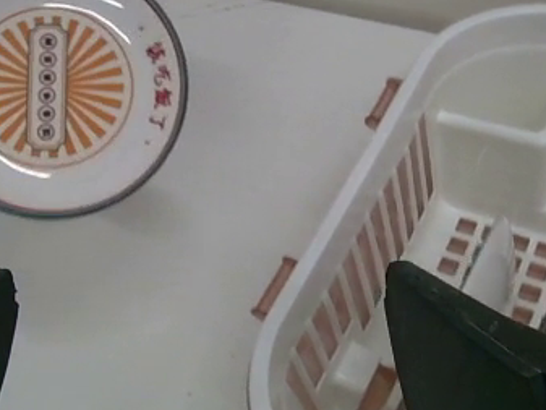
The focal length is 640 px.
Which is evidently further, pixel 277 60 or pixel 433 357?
pixel 277 60

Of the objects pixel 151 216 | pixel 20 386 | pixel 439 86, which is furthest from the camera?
pixel 151 216

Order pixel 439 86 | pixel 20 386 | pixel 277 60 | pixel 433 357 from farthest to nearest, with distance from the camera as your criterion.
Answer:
pixel 277 60 → pixel 20 386 → pixel 439 86 → pixel 433 357

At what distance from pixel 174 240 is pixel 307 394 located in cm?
25.3

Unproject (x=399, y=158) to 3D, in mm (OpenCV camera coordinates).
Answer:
(91, -34, 473)

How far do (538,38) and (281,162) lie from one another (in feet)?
0.88

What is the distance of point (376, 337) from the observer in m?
0.52

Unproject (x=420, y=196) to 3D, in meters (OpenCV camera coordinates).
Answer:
(0.120, -0.007, 0.540)

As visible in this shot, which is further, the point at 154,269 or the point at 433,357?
the point at 154,269

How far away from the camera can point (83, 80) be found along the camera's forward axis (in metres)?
0.46

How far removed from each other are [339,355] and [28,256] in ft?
1.18

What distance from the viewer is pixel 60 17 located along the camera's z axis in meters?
0.46

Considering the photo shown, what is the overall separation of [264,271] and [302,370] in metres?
0.19

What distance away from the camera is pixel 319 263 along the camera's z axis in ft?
1.32

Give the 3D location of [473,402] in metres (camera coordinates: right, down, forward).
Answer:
(0.030, 0.030, 0.100)

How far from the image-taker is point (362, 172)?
17.05 inches

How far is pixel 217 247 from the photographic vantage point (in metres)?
0.62

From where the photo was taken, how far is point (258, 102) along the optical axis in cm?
72.2

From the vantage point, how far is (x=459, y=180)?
55.5cm

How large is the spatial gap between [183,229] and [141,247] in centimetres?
4.6

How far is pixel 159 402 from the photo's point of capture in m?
0.54

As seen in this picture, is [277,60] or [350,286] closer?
[350,286]

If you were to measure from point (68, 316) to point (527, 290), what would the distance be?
406 mm
